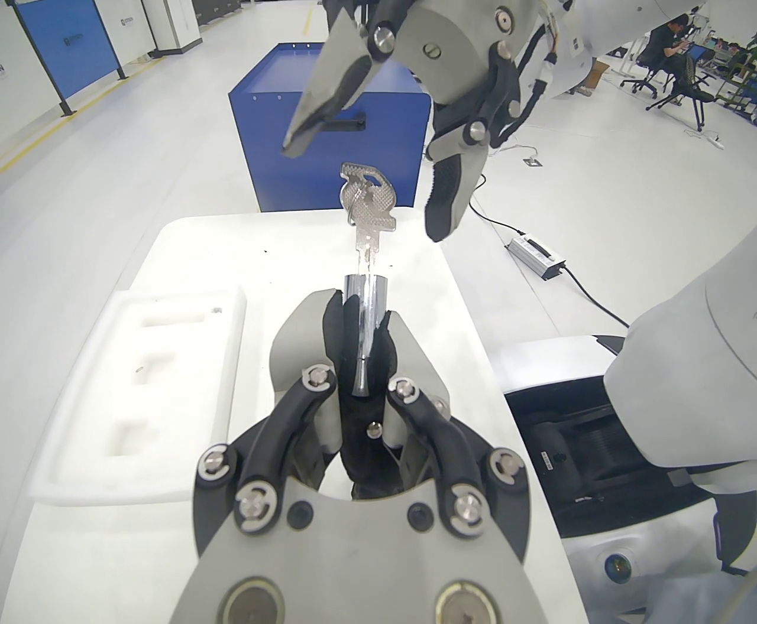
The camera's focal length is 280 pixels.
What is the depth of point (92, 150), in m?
2.217
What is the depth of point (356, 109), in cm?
56.1
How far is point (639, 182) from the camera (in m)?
2.098
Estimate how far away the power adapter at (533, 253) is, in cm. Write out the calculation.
Actual size ≈ 29.0 cm
Edge pixels: (512, 238), (560, 273)
Size in pixels = √((560 − 512)² + (273 − 238)²) = 59 px
Distance = focal length × actual size / size in pixels = 280 × 29.0 / 59 = 137.6 cm
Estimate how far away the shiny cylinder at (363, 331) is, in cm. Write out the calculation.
Actual size ≈ 5.0 cm
Edge pixels: (360, 396), (366, 274)
Size in pixels = √((366 − 360)² + (396 − 274)²) = 122 px
Distance = focal length × actual size / size in pixels = 280 × 5.0 / 122 = 11.5 cm
